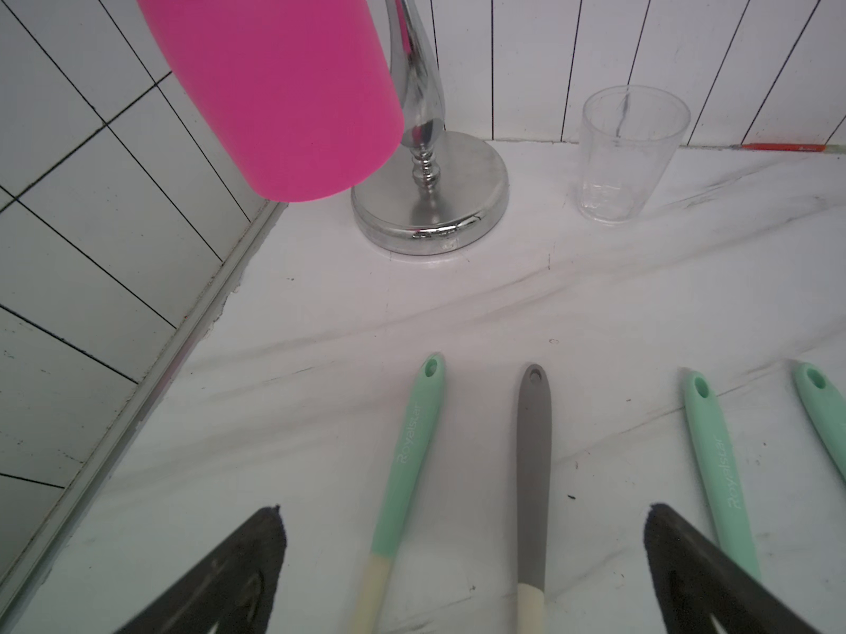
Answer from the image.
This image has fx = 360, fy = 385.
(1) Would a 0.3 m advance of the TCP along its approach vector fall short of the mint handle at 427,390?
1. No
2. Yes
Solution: 1.
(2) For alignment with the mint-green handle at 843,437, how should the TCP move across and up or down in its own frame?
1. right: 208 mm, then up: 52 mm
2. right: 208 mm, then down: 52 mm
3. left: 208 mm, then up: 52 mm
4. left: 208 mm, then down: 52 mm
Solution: 2.
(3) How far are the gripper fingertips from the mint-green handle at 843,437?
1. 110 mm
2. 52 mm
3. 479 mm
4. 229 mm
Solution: 4.
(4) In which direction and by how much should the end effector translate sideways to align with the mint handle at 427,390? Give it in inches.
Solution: left: 0.7 in
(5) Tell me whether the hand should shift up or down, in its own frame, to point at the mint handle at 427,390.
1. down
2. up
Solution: 1.
